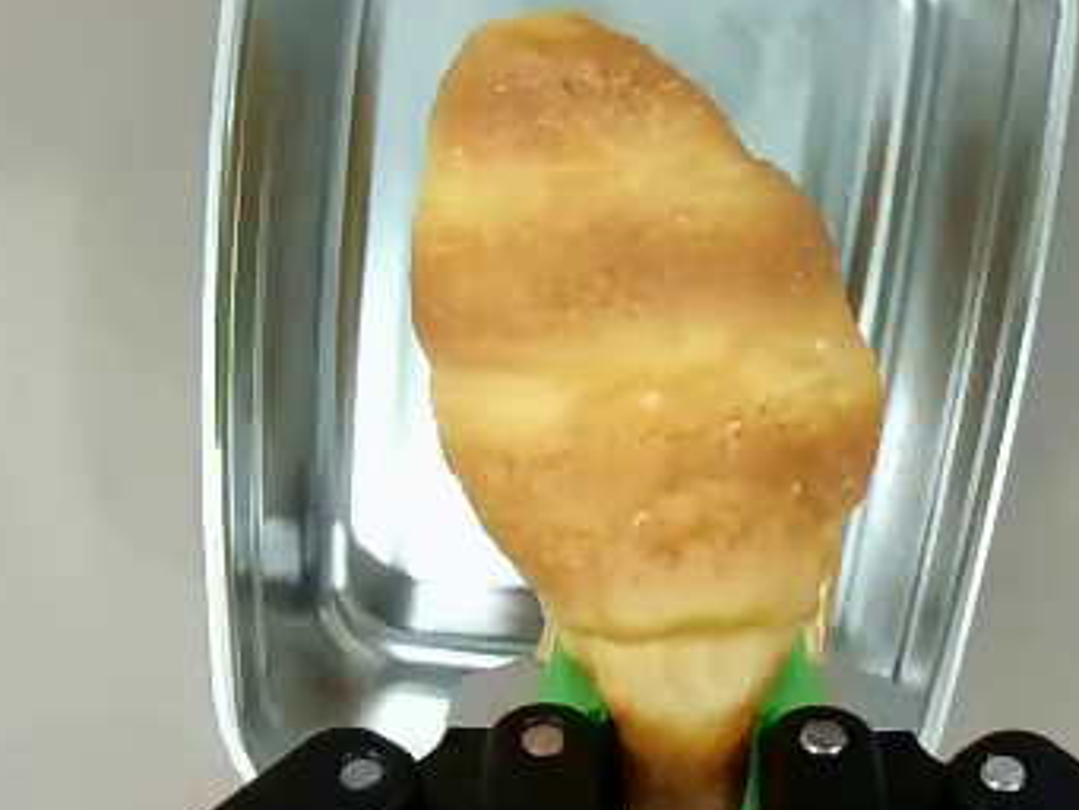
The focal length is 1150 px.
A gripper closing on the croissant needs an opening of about 4.4 centimeters.
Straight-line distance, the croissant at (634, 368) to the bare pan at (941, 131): 11.6 centimeters.
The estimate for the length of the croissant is 7.3 centimeters.
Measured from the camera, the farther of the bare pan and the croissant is the bare pan.
